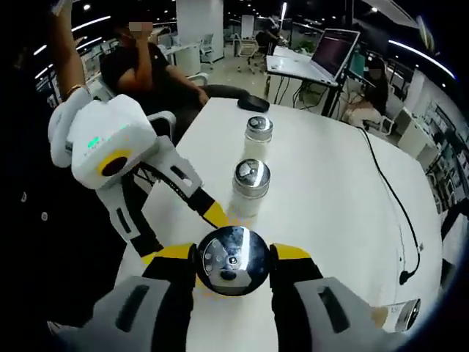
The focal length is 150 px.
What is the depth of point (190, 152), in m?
0.33
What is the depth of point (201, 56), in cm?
291.1
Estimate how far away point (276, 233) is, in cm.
22.2
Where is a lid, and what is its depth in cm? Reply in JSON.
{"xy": [233, 258], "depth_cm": 9.8}
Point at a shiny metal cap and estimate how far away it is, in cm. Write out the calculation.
Pixel: (251, 179)
Edges: (248, 197), (255, 159)
Apparent span = √((255 − 248)² + (197 − 159)²) = 39 px
True span ≈ 4.8 cm
Distance from the camera = focal length × true span / apparent span = 150 × 4.8 / 39 = 18.5 cm
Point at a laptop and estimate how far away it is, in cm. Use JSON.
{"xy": [333, 66], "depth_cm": 36.7}
